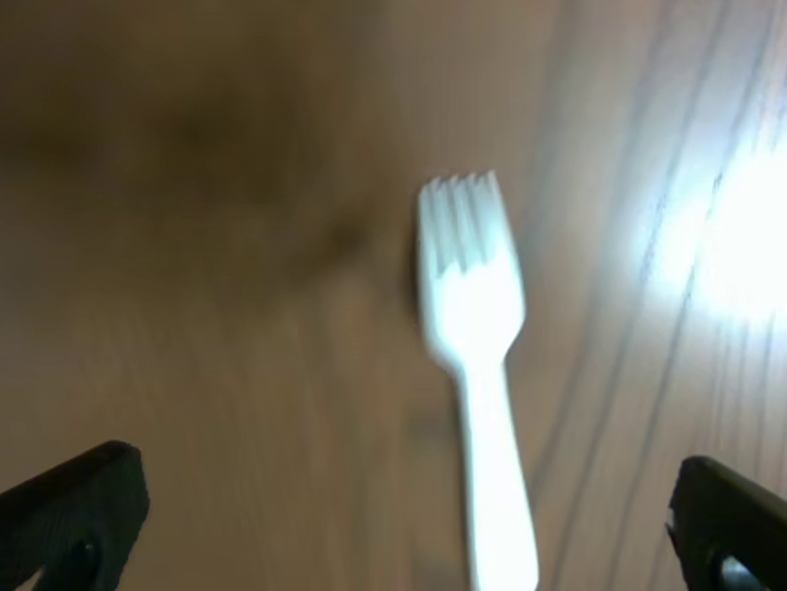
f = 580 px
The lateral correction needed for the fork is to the right.
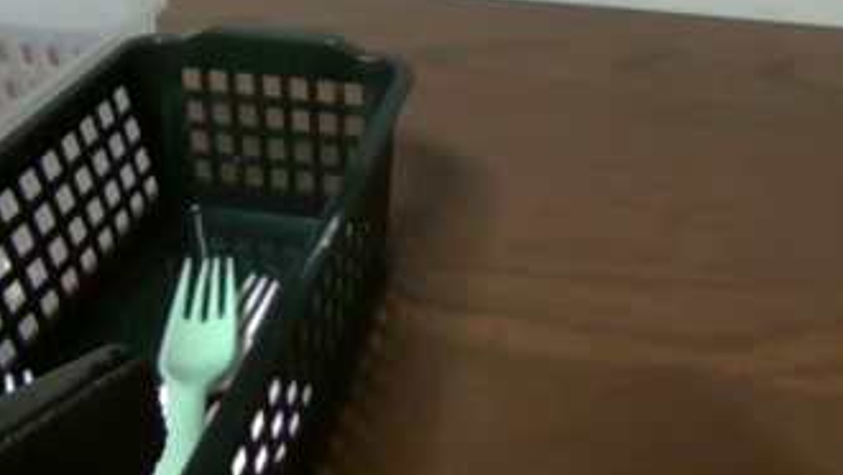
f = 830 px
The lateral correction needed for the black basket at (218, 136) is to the left.
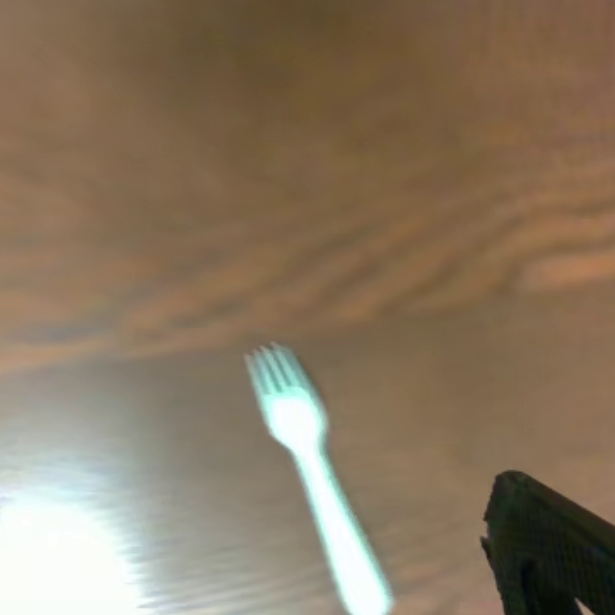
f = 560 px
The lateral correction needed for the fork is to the right.
